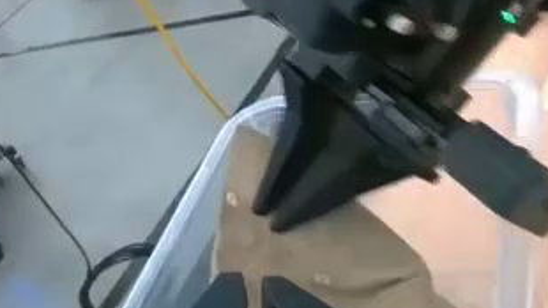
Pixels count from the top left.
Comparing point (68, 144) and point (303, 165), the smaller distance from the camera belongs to point (303, 165).
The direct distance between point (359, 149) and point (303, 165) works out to 0.04 metres.
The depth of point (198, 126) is 2.42 metres.
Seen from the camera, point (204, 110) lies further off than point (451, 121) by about 2.25 metres.
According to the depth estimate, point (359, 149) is 0.27 metres from the camera.
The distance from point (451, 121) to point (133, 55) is 3.20 metres.
